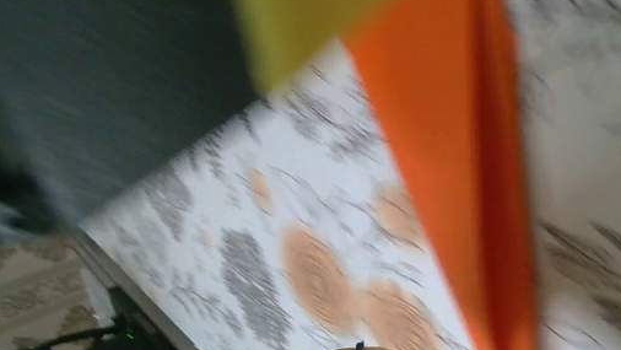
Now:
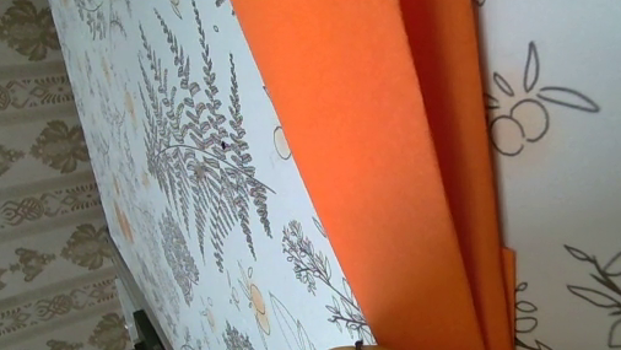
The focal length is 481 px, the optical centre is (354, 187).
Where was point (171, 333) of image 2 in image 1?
[154, 288]
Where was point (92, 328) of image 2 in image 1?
[59, 323]
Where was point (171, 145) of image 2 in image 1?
hidden
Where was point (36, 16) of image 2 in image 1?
out of view
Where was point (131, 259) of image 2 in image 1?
[104, 233]
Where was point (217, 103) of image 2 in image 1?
hidden
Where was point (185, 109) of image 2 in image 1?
hidden
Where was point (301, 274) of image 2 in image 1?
[305, 133]
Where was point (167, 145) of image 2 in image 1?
hidden
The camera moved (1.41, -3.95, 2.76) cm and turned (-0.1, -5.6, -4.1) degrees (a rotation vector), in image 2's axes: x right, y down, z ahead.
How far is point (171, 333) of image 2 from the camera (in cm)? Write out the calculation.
Match in image 1: (154, 288)
Lens distortion: small
With the camera's turn undone = (154, 288) rotated by (0.1, 5.6, 4.1) degrees = (201, 271)
Disparity in y = 271 - 333 = -62 px
Pixels from centre = 271 - 187 = 84 px
Depth = (focal length × move down - pixels from centre × move ahead) / disparity = (481 × (-3.95) - 84 × 2.76) / (-62) = (-1899.95 - 231.84) / (-62) = -2131.79 / (-62) = 34.4 cm
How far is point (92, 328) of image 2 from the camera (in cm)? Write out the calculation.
Match in image 1: (59, 323)
Lens distortion: small
With the camera's turn undone = (59, 323) rotated by (0.1, 5.6, 4.1) degrees = (112, 296)
Disparity in y = 296 - 328 = -32 px
Pixels from centre = 296 - 187 = 109 px
Depth = (focal length × move down - pixels from centre × move ahead) / disparity = (481 × (-3.95) - 109 × 2.76) / (-32) = (-1899.95 - 300.84) / (-32) = -2200.79 / (-32) = 68.8 cm
